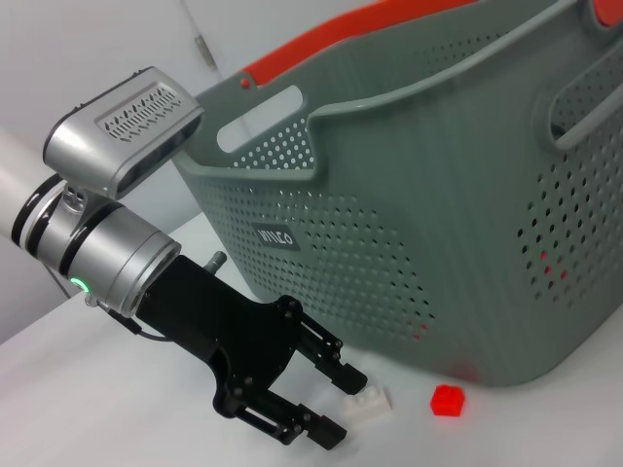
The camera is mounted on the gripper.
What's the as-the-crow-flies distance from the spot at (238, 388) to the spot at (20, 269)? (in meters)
Straight line: 0.634m.
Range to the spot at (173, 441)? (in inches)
Roughly 17.7in.
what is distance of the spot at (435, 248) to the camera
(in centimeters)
Roughly 30.9cm.
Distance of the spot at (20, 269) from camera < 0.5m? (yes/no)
No.
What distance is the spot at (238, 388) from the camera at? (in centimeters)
The depth is 33.2cm.
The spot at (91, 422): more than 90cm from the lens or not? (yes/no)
No.
